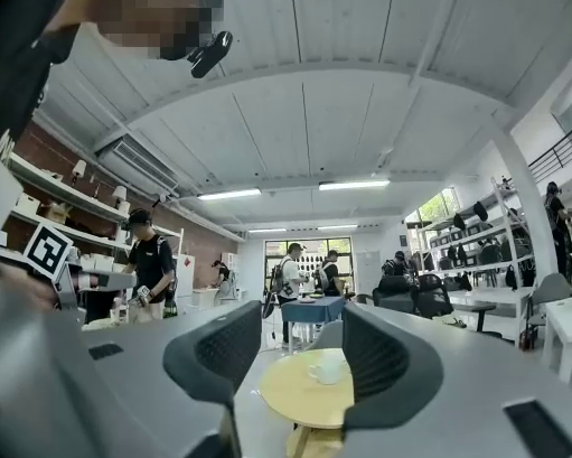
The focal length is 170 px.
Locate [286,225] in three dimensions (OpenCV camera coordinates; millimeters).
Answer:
(-3, -110, 5612)

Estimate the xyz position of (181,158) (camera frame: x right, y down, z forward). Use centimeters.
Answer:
(-176.6, -115.4, 250.5)

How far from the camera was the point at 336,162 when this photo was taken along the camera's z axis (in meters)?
2.62

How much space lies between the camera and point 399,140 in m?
1.97

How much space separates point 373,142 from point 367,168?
0.69 meters

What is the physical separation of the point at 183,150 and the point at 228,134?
89.1cm

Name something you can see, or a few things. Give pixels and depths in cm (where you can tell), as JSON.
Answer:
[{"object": "cup", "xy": [330, 370], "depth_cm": 62.5}, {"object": "distant table", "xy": [286, 396]}]

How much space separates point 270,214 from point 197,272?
8.889 feet

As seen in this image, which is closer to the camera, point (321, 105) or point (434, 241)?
point (321, 105)

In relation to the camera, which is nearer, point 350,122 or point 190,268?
point 350,122

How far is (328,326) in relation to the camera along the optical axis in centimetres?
124.9

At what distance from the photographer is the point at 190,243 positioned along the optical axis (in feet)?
14.46

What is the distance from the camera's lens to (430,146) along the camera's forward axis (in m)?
1.94

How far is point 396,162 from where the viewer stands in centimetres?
248.3

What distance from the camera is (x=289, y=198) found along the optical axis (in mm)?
4023

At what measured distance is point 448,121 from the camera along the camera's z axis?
1.42 metres

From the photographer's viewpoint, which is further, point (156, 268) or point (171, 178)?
point (171, 178)

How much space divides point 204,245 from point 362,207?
4814 millimetres
